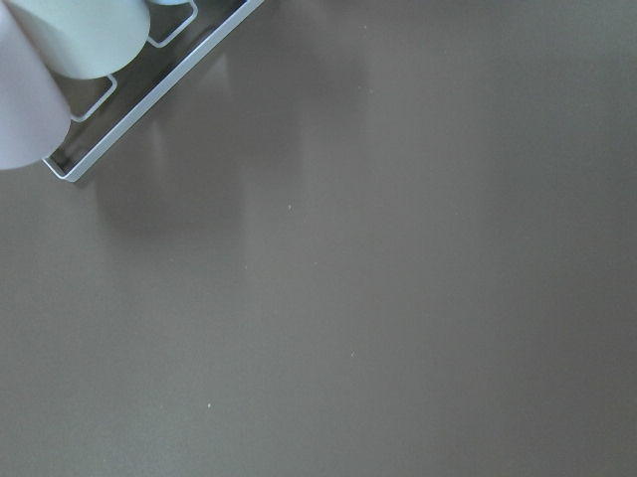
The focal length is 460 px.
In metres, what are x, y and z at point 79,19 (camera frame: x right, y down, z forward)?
(-0.134, -0.124, 0.258)

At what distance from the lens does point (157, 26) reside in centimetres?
37.2

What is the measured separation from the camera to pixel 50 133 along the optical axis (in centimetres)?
29.2

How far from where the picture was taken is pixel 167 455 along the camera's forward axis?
0.36 meters

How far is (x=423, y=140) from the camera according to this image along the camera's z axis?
0.36m

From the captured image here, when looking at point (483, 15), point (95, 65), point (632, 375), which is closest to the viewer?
point (95, 65)

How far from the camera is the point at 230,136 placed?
37.0 centimetres

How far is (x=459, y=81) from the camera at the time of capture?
0.36 metres

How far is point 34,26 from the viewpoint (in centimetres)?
25.4

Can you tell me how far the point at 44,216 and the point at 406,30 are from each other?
0.33 metres

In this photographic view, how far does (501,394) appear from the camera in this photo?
342 millimetres

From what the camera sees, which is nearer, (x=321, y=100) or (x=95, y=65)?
(x=95, y=65)

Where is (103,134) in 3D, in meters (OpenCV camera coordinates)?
(-0.176, -0.087, 0.376)

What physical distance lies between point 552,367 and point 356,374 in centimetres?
14.4

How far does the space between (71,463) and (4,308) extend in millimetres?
136

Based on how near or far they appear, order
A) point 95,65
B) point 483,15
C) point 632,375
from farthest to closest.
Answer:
point 483,15 > point 632,375 > point 95,65

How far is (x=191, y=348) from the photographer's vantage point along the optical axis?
1.188 feet

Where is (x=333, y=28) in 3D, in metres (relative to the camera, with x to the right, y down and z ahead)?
(0.012, -0.170, 0.369)

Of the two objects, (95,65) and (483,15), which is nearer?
(95,65)

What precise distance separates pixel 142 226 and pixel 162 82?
11.6cm

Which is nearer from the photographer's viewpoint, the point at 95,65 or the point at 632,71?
the point at 95,65

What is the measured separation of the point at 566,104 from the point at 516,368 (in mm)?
203

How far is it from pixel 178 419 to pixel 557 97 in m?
0.38
